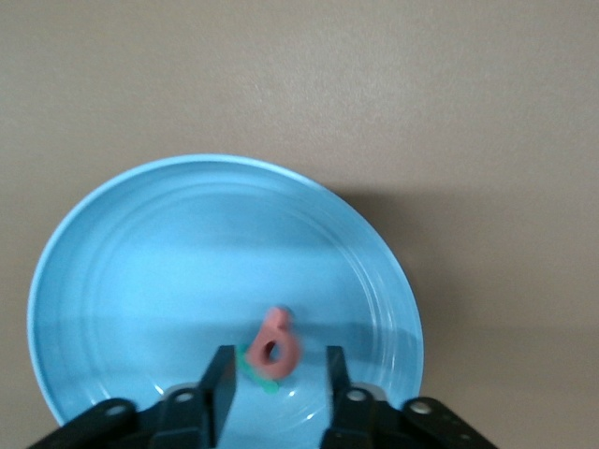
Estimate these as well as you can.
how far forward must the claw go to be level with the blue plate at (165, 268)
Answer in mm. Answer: 32 millimetres
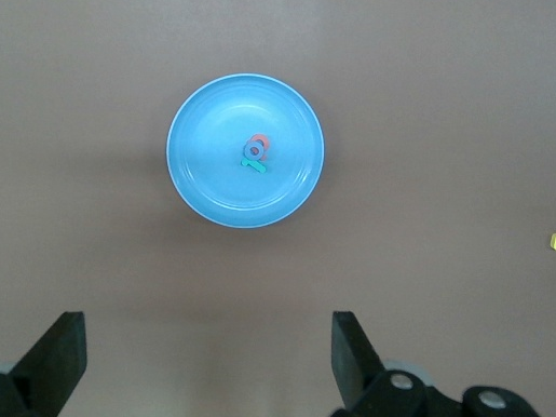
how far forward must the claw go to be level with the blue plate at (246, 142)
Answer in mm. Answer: 386 millimetres
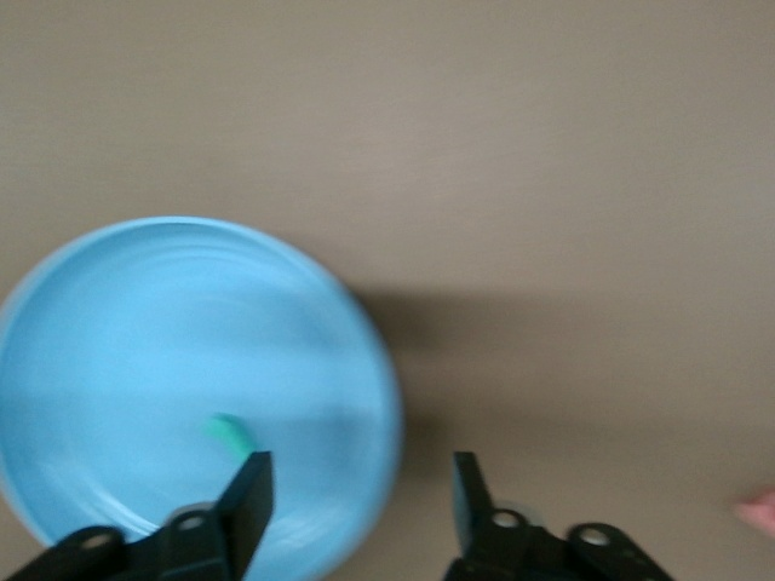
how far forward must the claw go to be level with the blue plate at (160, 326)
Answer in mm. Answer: 78 millimetres
